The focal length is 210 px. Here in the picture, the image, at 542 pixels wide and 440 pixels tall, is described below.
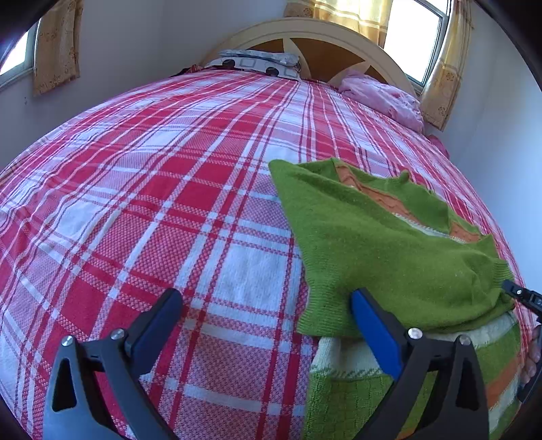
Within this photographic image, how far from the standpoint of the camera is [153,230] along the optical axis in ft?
0.46

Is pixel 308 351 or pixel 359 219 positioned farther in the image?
pixel 359 219

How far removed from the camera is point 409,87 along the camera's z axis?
1008 mm

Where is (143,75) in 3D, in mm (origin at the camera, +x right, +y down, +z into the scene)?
(-1023, -1315, 1153)

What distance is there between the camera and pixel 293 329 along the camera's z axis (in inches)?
4.50

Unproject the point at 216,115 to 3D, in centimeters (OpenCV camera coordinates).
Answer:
(-8.0, -19.3, 30.3)

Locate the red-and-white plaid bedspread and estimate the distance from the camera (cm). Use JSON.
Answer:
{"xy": [142, 189], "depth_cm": 16.8}

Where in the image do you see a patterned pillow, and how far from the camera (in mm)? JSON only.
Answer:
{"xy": [257, 62], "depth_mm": 961}

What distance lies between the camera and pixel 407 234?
0.17 m

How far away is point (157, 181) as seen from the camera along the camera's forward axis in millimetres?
178

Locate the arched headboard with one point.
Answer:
(305, 34)

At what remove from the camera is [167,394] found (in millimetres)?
73

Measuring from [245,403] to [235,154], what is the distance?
23.4cm

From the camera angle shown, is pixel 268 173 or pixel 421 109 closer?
pixel 268 173

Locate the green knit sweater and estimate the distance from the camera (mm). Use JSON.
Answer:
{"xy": [372, 244], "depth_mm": 139}

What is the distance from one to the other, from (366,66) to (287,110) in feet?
4.37

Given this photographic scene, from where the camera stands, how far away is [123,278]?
0.11 metres

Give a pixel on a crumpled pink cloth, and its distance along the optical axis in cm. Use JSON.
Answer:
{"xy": [382, 98], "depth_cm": 88.8}

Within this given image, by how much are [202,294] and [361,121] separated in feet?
2.15

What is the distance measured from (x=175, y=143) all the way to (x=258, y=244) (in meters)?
0.18

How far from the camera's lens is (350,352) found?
0.319 ft

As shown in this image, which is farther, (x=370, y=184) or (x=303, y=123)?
(x=303, y=123)
